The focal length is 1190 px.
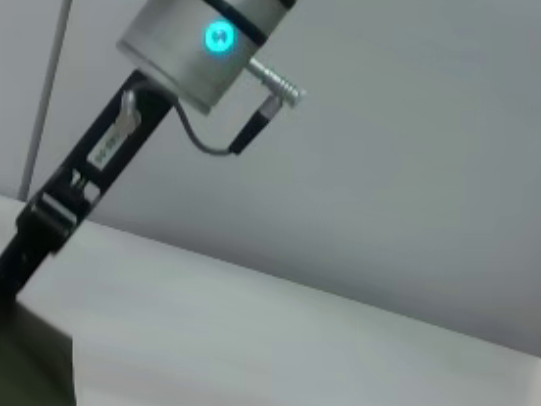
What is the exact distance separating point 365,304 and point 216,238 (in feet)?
0.37

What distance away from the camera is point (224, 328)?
0.72 meters

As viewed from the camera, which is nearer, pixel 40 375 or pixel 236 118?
pixel 40 375

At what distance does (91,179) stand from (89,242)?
0.23m

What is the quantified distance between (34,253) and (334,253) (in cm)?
29.4

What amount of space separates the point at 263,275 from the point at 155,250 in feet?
0.25

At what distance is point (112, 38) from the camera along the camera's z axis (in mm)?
817

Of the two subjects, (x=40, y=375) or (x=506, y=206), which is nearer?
(x=40, y=375)

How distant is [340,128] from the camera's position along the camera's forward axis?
32.15 inches

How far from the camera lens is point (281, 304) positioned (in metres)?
0.78

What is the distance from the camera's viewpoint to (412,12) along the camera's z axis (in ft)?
2.60

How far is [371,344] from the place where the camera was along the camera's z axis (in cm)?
75.9

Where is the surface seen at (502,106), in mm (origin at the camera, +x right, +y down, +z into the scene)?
(154, -64, 802)

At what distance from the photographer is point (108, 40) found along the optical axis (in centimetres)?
81.7

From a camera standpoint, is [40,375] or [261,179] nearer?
[40,375]

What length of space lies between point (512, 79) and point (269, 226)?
0.630 feet

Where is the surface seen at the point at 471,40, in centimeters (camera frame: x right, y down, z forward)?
(13.2, -10.8, 79.4)

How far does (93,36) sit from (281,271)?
0.691 feet

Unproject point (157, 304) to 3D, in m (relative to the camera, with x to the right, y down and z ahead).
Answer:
(-0.068, 0.062, 0.723)

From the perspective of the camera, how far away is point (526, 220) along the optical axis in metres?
0.82

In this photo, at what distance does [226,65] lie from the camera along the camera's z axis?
1.767 feet
